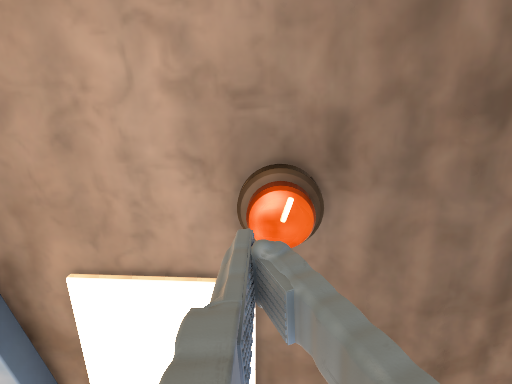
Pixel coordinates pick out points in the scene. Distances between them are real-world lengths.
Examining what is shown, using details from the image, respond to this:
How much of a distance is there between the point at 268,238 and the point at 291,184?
0.040 meters

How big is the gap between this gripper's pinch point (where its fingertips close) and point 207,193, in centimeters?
6.7

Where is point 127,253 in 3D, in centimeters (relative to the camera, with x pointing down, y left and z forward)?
(5.1, 10.7, 26.3)

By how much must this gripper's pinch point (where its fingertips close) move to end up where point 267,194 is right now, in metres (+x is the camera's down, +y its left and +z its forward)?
(-0.037, -0.008, 0.007)

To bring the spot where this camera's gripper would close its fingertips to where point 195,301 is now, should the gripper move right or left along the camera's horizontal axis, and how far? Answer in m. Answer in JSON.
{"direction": "left", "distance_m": 0.051}

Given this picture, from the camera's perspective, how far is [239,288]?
138 mm

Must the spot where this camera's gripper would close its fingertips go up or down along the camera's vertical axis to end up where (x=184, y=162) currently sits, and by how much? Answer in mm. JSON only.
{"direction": "up", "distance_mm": 61}

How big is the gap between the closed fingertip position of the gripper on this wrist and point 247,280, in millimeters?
54

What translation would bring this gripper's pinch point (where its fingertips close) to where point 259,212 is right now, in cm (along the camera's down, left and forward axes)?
(-2.5, -0.2, 0.8)

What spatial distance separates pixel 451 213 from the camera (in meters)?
0.238

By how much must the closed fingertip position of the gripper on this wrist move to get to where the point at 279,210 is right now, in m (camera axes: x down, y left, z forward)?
(-0.027, -0.015, 0.006)

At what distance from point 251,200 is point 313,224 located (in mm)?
45

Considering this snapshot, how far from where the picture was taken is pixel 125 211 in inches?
9.84

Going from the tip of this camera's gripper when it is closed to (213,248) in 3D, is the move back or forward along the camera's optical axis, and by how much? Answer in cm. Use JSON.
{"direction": "forward", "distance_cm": 5.8}

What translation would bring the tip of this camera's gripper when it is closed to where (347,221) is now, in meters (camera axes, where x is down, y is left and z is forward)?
(-0.016, -0.071, 0.044)

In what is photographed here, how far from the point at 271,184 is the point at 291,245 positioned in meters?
0.044

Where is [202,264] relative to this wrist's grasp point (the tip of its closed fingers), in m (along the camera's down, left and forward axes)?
(0.022, 0.044, 0.063)

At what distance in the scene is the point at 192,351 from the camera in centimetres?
10.7

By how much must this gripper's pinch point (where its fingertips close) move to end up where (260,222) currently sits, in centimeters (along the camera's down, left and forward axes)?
(-1.9, -0.3, 1.0)

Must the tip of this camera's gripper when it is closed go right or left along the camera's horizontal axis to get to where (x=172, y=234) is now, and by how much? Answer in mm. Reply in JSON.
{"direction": "left", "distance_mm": 67}
